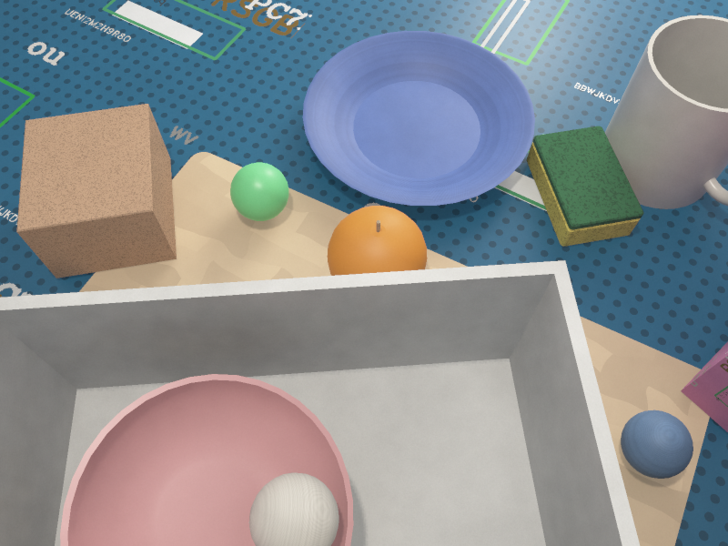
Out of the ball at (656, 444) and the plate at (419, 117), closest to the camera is the ball.
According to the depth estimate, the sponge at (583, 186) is 18.7in from the camera.
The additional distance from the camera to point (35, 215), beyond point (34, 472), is 2.3in.
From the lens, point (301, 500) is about 11.7in away.
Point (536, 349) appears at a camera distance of 14.6in.
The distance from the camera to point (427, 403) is 16.5in.
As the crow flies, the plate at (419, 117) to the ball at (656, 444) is 12.1in.
